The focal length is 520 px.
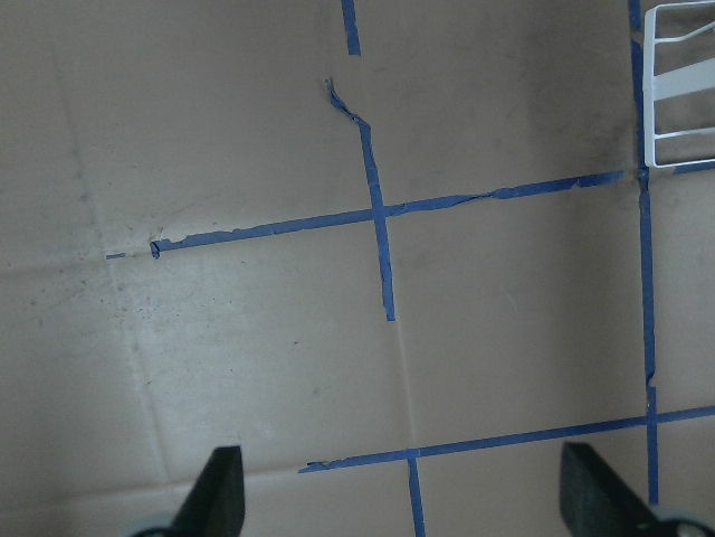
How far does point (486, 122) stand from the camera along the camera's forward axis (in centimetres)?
44.9

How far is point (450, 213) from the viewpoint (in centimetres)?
46.4

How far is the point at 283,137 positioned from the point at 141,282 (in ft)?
0.61

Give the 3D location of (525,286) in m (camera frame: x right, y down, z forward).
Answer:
(0.150, 0.020, 0.479)

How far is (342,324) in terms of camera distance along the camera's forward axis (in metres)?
0.48

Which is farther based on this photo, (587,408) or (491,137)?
(587,408)

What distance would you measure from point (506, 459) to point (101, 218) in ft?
1.46

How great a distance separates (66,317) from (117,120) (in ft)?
0.61

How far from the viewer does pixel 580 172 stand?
0.46 m

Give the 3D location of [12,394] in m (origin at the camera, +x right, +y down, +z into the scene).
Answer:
(-0.336, 0.124, 0.492)

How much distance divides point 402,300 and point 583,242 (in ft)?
0.57

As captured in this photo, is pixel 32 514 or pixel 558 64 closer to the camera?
pixel 558 64

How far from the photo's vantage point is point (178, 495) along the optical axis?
0.52 metres

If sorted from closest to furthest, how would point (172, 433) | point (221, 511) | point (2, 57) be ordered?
1. point (221, 511)
2. point (2, 57)
3. point (172, 433)

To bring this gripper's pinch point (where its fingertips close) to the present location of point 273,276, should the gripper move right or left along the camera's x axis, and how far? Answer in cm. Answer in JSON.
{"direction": "left", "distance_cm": 9.4}

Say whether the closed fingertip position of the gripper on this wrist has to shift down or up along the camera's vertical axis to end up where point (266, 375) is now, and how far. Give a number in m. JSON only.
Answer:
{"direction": "down", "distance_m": 0.045}

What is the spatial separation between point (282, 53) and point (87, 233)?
0.23 m

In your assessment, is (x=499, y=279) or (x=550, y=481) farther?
(x=550, y=481)

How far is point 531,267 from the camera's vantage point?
47.5cm

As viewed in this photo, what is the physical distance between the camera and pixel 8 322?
0.48 metres

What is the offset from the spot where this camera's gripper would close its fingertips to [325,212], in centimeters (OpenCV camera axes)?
(-4.5, -10.8, 30.3)

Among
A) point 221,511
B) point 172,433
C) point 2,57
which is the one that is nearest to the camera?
point 221,511

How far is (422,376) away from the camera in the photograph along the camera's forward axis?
19.46 inches

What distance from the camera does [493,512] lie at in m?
0.52

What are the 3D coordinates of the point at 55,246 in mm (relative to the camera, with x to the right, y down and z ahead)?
(-279, -17, 465)

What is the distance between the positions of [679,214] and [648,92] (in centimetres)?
11.3

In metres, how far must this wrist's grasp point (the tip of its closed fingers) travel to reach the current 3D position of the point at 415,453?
0.38
